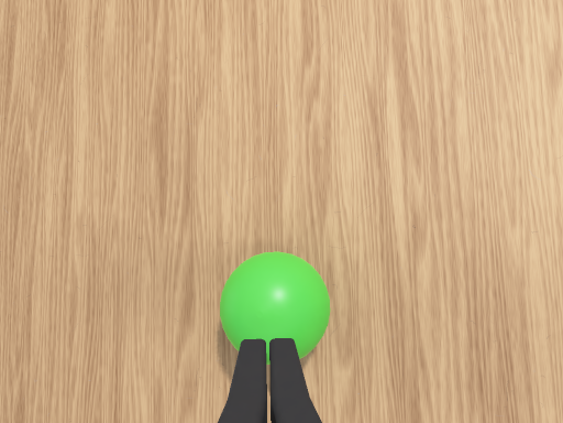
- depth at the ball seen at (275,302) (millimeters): 214
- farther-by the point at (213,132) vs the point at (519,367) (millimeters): 63
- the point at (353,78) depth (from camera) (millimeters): 284
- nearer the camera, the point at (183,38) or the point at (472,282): point at (472,282)
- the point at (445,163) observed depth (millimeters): 264
